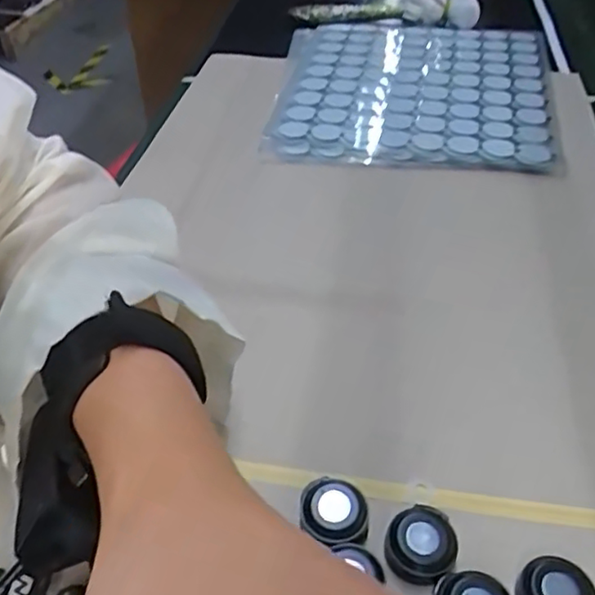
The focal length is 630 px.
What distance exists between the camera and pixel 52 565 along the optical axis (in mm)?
226

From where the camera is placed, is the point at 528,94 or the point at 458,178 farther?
the point at 528,94

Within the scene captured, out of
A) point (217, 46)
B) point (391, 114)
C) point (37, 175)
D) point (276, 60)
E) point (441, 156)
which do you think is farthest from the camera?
point (217, 46)

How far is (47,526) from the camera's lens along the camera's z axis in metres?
0.224

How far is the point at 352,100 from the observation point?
0.545 meters

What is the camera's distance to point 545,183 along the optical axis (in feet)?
1.626

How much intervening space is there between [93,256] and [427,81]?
1.380 feet

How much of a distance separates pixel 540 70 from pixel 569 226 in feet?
0.569

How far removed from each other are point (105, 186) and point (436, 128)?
12.23 inches

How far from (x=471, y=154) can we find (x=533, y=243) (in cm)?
13.9

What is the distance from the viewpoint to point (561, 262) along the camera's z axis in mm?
603

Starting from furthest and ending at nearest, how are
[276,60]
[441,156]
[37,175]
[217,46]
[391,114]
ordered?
1. [217,46]
2. [276,60]
3. [391,114]
4. [441,156]
5. [37,175]

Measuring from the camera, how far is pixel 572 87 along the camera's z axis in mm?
584

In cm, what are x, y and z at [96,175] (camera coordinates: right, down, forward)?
(-9.8, -6.0, 30.7)

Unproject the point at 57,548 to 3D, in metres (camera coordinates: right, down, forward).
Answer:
(-0.086, 0.090, 0.225)

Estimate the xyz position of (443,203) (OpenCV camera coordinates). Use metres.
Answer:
(0.125, -0.080, 0.541)

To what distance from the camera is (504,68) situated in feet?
2.003

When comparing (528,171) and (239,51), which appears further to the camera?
(239,51)

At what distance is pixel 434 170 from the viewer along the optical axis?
0.480 m

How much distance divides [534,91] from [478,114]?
6.4 centimetres

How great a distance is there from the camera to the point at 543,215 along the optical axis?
1.775 ft

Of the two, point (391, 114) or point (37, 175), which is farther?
point (391, 114)

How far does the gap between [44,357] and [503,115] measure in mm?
446
